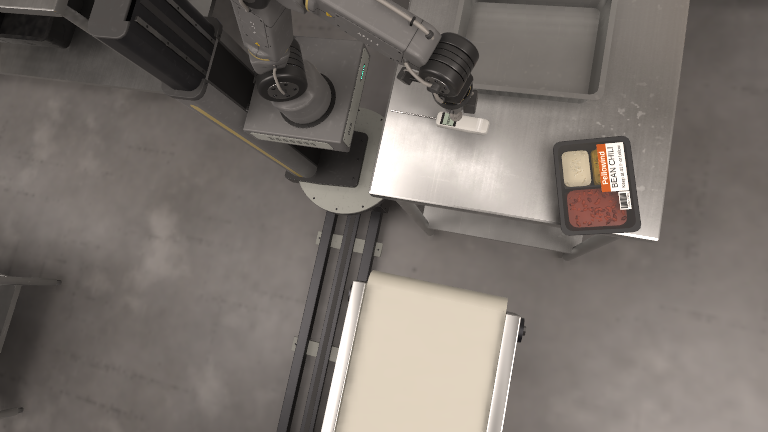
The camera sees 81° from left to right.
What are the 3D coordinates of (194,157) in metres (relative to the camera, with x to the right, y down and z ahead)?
(-0.930, -0.287, 2.212)

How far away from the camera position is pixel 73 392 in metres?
2.129

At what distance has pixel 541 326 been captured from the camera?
1.738 metres

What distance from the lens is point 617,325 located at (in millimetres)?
1682

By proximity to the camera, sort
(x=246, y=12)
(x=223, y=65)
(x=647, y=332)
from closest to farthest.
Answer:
1. (x=246, y=12)
2. (x=223, y=65)
3. (x=647, y=332)

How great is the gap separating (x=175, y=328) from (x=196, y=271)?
0.274 meters

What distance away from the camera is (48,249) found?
2305 millimetres

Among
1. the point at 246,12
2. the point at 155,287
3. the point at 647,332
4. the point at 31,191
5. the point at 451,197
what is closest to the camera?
the point at 246,12

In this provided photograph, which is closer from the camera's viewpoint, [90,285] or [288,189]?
[288,189]

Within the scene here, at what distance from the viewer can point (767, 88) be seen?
1713mm

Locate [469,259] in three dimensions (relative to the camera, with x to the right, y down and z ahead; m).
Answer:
(0.349, 0.178, 1.841)

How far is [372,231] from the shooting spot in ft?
6.264

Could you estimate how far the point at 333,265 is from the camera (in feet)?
6.437

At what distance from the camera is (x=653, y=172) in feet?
3.044

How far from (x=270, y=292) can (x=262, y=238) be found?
24.8 centimetres

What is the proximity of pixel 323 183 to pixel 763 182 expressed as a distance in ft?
5.366

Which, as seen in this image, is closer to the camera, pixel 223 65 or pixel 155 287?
pixel 223 65

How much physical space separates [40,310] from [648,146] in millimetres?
2689

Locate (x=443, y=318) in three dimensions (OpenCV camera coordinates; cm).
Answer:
(12.5, 21.6, 94.8)

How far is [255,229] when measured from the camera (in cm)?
207.3

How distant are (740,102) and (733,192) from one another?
1.168ft

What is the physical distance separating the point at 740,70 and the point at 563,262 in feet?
3.305

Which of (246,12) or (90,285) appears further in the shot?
(90,285)
